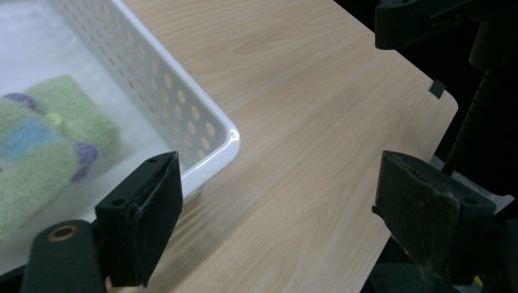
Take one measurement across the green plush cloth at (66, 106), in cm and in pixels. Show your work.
Actual size ≈ 6.0 cm
Edge pixels: (44, 82), (106, 151)
Apparent size = √((106 − 44)² + (151 − 82)²) = 93 px
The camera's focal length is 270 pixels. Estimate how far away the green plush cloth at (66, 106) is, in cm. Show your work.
Distance from the camera = focal length × actual size / apparent size = 270 × 6.0 / 93 = 17.4 cm
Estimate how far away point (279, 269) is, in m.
0.200
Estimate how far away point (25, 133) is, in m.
0.146
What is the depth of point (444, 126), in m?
0.373
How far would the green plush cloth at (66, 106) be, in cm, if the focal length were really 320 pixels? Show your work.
Distance from the camera = focal length × actual size / apparent size = 320 × 6.0 / 93 = 20.6 cm
